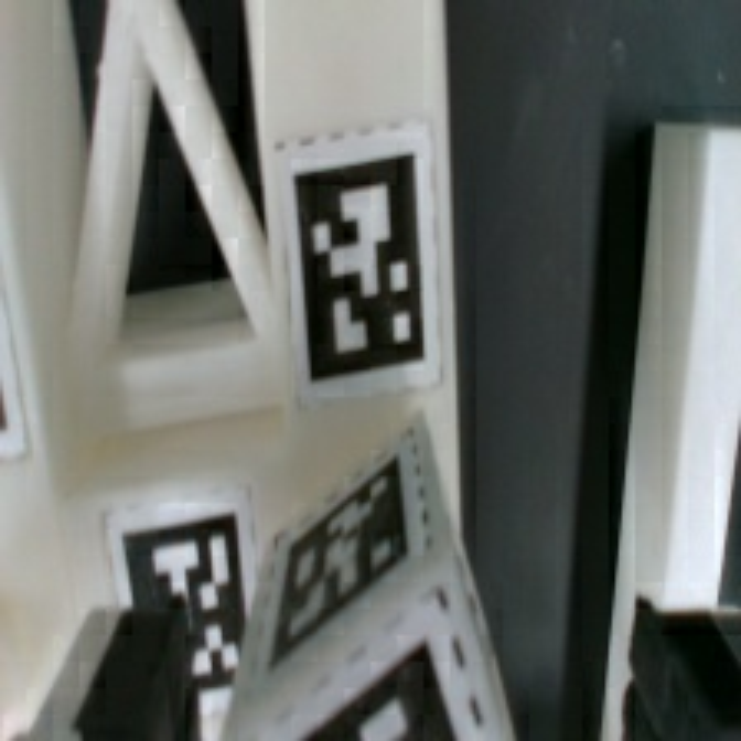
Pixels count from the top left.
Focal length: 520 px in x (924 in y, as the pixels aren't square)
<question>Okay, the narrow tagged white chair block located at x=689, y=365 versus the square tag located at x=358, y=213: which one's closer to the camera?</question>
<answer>Looking at the narrow tagged white chair block located at x=689, y=365 and the square tag located at x=358, y=213, the camera sits closer to the square tag.</answer>
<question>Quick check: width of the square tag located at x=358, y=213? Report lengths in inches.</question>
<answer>The square tag located at x=358, y=213 has a width of 1.0 inches.</answer>
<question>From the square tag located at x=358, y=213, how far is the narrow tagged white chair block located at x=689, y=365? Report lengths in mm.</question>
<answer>Going straight from the square tag located at x=358, y=213 to the narrow tagged white chair block located at x=689, y=365 covers 132 millimetres.</answer>
